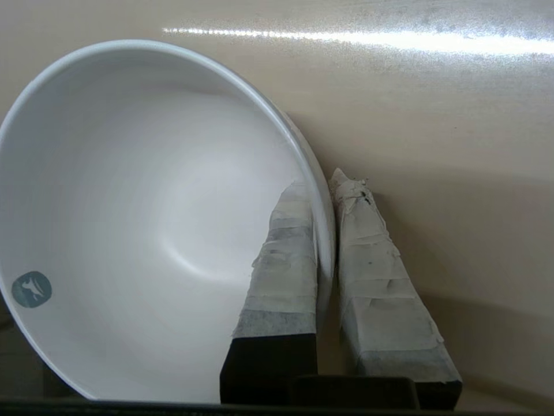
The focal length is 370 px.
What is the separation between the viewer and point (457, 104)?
15.8cm

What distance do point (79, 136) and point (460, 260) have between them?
17.5cm

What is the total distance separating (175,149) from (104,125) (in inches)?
1.26

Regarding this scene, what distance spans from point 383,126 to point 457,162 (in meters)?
0.04

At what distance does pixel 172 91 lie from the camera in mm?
161

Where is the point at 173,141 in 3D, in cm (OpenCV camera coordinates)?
(-4.9, -3.2, 17.9)

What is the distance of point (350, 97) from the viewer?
0.559 ft

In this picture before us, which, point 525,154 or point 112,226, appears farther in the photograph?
point 112,226

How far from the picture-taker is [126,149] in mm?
180

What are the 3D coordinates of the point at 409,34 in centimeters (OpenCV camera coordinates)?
(5.7, -7.5, 15.8)

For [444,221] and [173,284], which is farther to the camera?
[173,284]

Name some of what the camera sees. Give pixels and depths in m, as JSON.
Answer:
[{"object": "counter", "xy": [498, 144], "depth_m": 0.154}, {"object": "dish", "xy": [141, 219], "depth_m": 0.195}]

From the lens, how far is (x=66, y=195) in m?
0.17

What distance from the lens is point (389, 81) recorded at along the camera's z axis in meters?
0.17

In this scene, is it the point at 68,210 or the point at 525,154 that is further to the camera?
the point at 68,210

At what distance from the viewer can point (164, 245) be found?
0.20 meters

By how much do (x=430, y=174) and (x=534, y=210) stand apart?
4.4 cm

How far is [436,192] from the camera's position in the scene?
0.534ft
